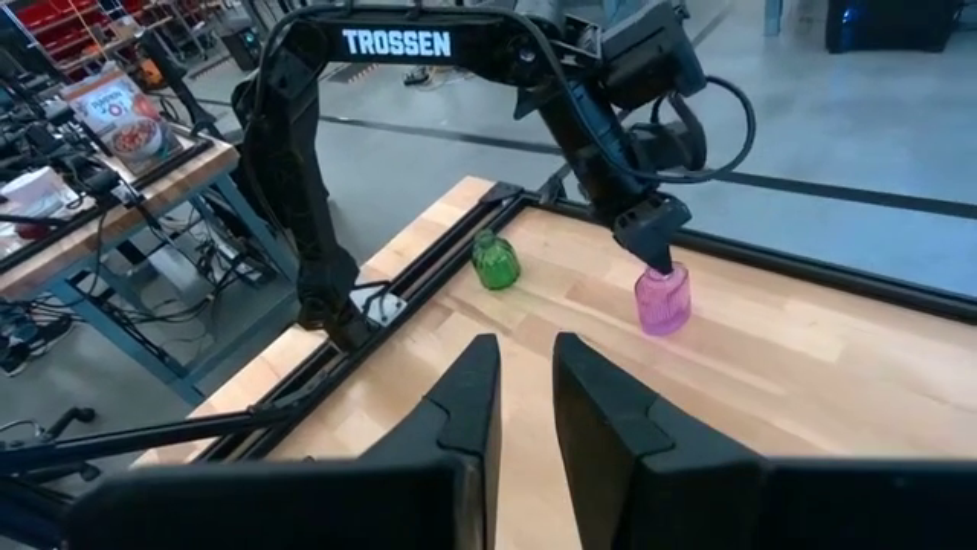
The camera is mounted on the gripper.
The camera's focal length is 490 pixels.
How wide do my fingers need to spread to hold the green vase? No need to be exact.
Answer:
Close to 60mm.
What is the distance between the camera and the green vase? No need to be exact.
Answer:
It's about 712mm away.
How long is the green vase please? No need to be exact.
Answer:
Estimated 89mm.
